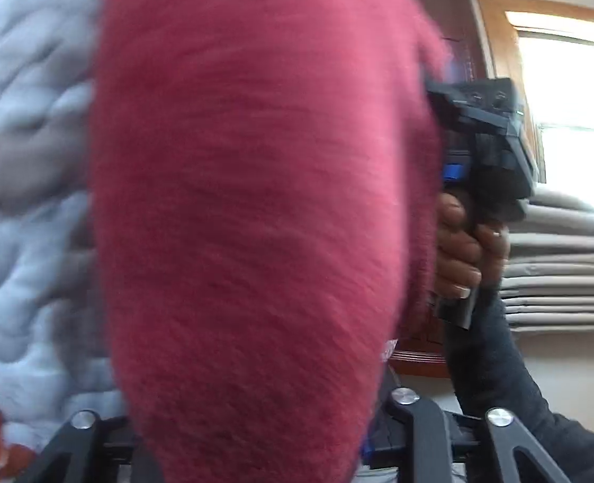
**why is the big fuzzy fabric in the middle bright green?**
it's not green, the fabric in the middle is a deep red.

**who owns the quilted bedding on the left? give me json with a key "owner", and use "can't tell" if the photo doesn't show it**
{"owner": "can't tell"}

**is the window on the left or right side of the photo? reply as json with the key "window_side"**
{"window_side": "right"}

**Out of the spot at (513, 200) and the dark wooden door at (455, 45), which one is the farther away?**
dark wooden door at (455, 45)

